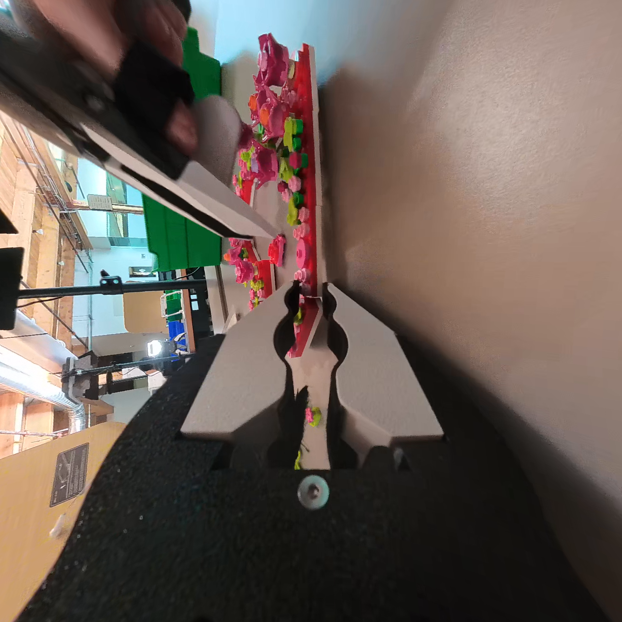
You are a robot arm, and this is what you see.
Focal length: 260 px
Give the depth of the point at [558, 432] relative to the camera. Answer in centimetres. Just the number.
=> 6.6
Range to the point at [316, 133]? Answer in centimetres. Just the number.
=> 13.1
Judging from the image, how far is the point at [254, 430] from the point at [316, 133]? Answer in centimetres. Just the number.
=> 13.7
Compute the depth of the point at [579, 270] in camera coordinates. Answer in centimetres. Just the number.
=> 6.0
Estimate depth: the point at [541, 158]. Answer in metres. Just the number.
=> 0.064
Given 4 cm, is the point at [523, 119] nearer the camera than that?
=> No.
